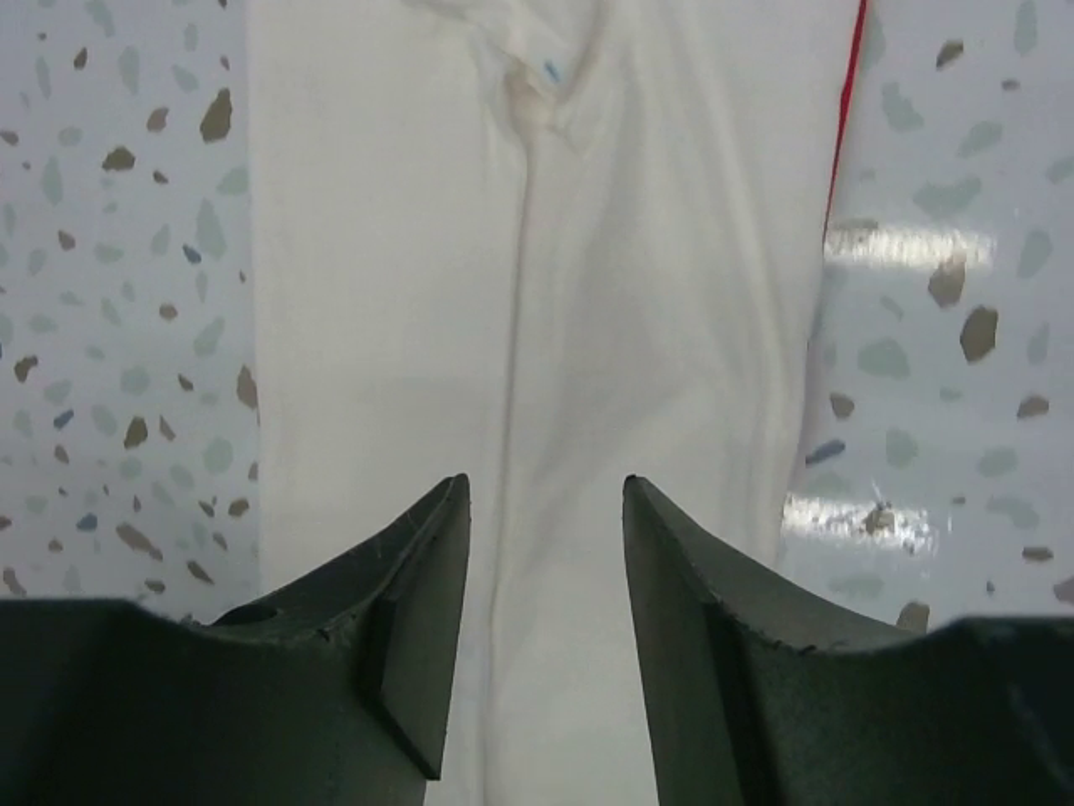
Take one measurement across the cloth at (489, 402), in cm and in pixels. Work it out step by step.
True size: about 24.5 cm
Edge pixels: (260, 402), (801, 402)
Apparent size = 801 - 260 = 541 px
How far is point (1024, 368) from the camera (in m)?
0.241
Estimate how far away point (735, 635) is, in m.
0.066
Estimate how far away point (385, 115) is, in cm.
27.7
